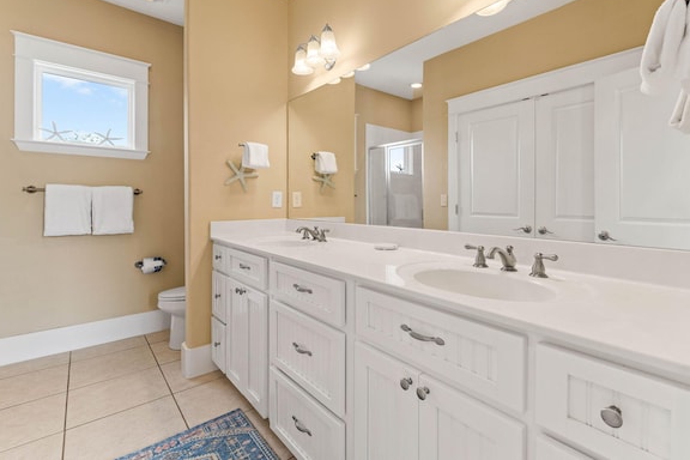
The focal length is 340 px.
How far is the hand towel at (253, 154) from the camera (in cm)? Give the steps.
Edge pixels: (242, 155), (268, 155)
True span ≈ 17.1 cm
Span in pixels = 268 - 242 = 26 px
Depth = focal length * true span / span in pixels = 340 * 17.1 / 26 = 223.6 cm
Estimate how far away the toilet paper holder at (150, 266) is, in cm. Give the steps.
Edge pixels: (135, 267), (166, 263)
True span ≈ 24.4 cm
Span in pixels = sqrt((166 - 135)^2 + (267 - 263)^2) = 31 px
Depth = focal length * true span / span in pixels = 340 * 24.4 / 31 = 267.6 cm
